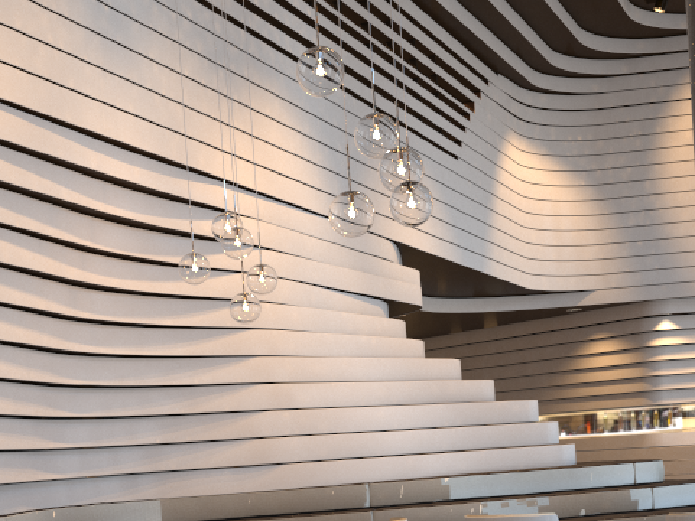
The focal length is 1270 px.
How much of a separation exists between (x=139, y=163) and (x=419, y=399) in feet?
10.1

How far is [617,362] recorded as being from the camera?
16.4 metres

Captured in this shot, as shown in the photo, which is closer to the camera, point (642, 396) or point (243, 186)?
point (243, 186)

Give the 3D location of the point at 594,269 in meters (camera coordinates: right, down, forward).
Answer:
(2.99, 0.12, 15.78)

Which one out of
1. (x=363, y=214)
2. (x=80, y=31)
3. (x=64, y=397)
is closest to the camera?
(x=363, y=214)

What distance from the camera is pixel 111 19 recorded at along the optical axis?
7157mm

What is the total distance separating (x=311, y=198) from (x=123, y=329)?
87.7 inches

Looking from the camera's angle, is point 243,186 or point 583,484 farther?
point 583,484

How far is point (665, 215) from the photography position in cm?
1576

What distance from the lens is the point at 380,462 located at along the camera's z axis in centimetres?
872

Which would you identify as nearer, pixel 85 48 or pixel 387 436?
pixel 85 48

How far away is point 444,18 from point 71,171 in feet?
22.4

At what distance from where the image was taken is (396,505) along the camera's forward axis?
8684mm

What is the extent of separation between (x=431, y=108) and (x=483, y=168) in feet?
4.77

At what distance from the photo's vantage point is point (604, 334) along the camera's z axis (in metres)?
16.5

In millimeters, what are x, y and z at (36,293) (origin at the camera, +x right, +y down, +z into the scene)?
(-1619, 171, 6680)

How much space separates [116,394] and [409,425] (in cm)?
231

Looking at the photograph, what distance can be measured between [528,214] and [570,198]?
0.75 m

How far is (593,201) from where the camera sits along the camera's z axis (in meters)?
15.9

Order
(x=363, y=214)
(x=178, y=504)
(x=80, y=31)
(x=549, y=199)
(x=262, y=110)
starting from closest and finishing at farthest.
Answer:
(x=363, y=214), (x=80, y=31), (x=178, y=504), (x=262, y=110), (x=549, y=199)

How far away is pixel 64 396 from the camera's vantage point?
736 centimetres

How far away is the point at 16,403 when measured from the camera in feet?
21.9

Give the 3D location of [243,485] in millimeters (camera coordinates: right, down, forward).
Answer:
(-685, 1470, 8281)
